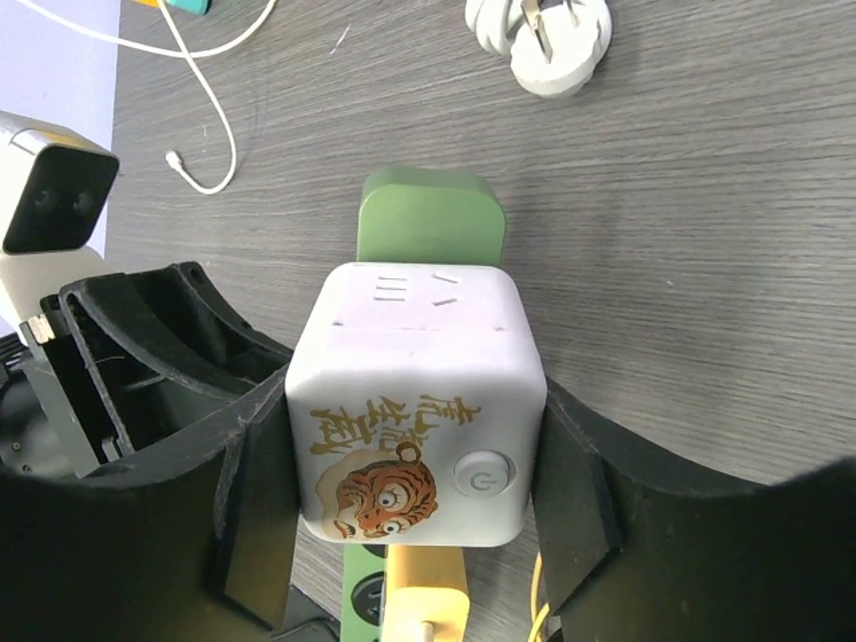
**Which is nearer to the camera, would you say: the white adapter @ (417, 381) or the yellow block @ (425, 575)? Tell me briefly.**
The white adapter, it seems.

**Width of the white adapter @ (417, 381) please. Tell me briefly.**
Around 2.1 inches across.

